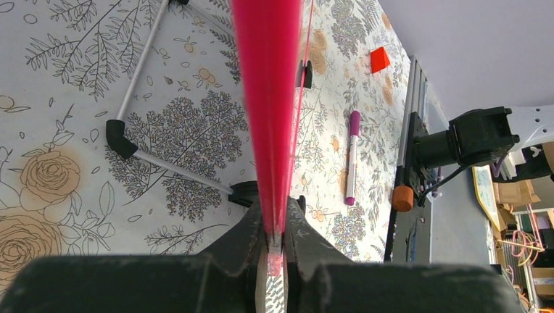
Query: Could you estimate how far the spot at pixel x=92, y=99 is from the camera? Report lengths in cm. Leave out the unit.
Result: 20
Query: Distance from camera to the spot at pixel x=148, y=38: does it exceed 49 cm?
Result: no
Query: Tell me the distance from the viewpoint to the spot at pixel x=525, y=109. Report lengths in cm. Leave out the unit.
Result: 47
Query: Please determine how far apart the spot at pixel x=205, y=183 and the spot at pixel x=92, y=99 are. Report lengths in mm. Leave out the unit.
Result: 93
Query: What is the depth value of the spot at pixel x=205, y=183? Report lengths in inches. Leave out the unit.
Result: 9
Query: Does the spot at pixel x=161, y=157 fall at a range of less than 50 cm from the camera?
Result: yes
